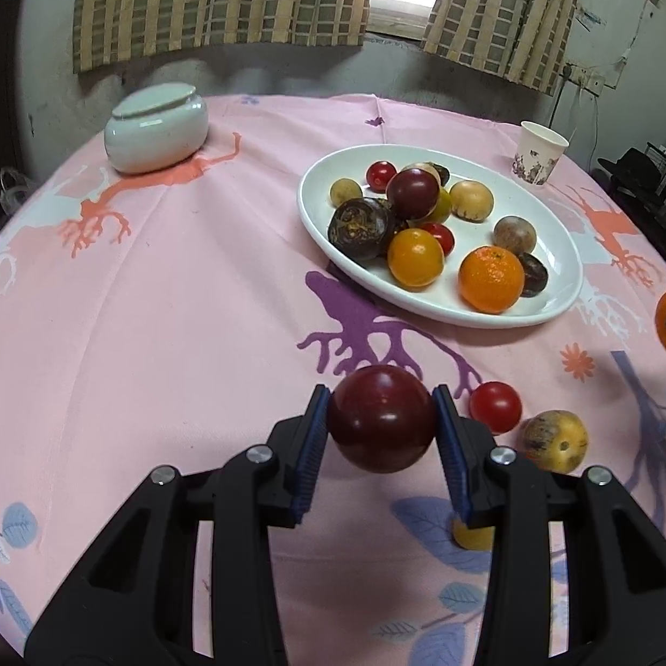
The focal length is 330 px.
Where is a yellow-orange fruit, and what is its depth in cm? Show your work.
Position in the image: (415, 257)
Edges: (398, 233), (431, 283)
Apparent size = sqrt((431 - 398)**2 + (283 - 233)**2) = 60 px
Real size ~ 3.9 cm
Depth = focal length * real size / apparent size = 330 * 3.9 / 60 = 21.4 cm
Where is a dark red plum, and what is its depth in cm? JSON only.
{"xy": [381, 417], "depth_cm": 9.7}
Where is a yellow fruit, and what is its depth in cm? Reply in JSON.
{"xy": [473, 537], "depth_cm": 12.0}
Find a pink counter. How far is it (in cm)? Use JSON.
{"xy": [165, 317], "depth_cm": 17.8}
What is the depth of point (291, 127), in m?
0.372
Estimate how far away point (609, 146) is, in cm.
103.9
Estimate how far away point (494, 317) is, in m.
0.183
